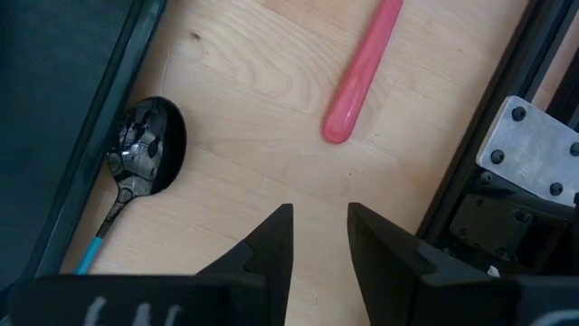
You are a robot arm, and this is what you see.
the spoon near 147,152 distance from lens (cm): 16
the spoon near 147,152 left-right relation to gripper: left
